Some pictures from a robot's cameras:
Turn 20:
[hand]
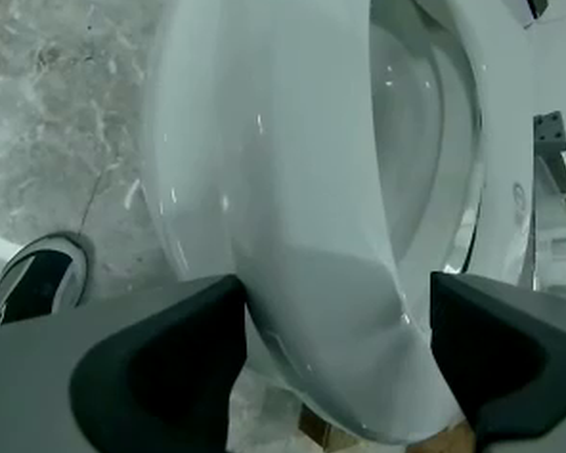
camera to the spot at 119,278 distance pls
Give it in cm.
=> Somewhere near 50.2 centimetres.
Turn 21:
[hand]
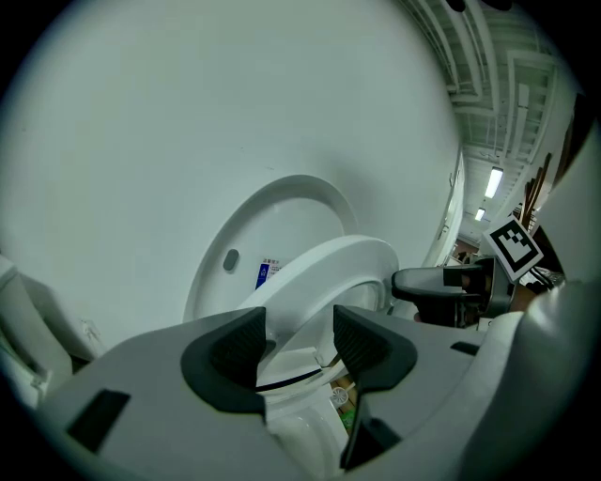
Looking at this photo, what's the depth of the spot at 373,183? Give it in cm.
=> Its depth is about 44.0 centimetres.
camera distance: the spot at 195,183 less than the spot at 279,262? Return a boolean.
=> true
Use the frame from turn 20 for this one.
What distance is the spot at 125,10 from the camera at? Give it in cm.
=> Maybe 42.8 centimetres.
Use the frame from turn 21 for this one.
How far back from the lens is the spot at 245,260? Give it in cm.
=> 25.7 centimetres, roughly.
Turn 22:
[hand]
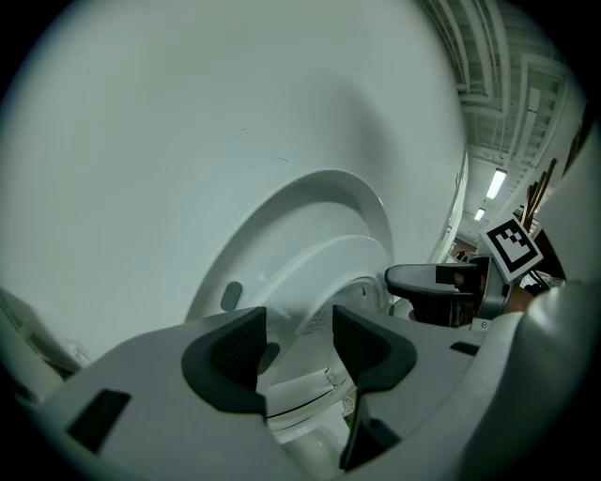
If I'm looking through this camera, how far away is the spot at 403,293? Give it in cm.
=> Depth: 11.9 centimetres.
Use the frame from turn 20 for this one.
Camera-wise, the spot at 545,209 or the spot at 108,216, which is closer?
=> Looks like the spot at 108,216.
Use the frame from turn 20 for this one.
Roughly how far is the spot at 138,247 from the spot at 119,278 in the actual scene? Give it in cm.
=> Just about 6.2 centimetres.
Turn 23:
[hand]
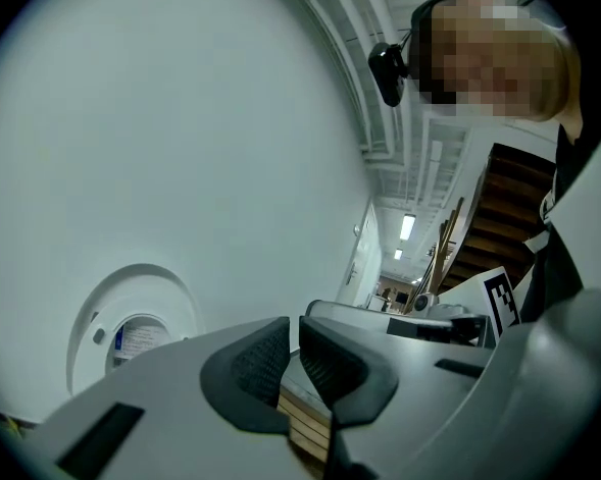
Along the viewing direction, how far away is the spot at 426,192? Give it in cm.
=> 175.5 centimetres.
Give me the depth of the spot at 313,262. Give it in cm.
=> About 112.6 centimetres.
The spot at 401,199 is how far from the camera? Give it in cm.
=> About 212.7 centimetres from the camera.
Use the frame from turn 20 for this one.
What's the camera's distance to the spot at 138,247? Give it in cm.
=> It's roughly 51.3 centimetres from the lens.
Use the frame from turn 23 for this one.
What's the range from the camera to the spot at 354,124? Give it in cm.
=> 124.9 centimetres or so.
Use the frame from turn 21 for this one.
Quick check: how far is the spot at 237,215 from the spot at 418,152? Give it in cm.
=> It comes to 89.6 centimetres.
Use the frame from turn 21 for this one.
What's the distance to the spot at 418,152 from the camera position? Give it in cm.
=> About 54.9 centimetres.
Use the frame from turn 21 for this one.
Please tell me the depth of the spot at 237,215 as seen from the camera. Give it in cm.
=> The spot at 237,215 sits about 22.1 centimetres away.
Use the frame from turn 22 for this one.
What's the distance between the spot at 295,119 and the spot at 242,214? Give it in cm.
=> That's roughly 15.3 centimetres.
